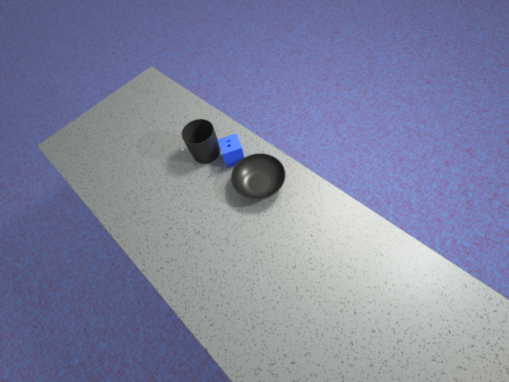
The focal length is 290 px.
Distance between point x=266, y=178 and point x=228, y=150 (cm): 15.0
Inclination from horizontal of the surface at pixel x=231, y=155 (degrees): 89
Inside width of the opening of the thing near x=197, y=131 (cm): 10.3
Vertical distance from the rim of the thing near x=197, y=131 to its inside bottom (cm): 10.9
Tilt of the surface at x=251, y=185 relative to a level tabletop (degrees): 1
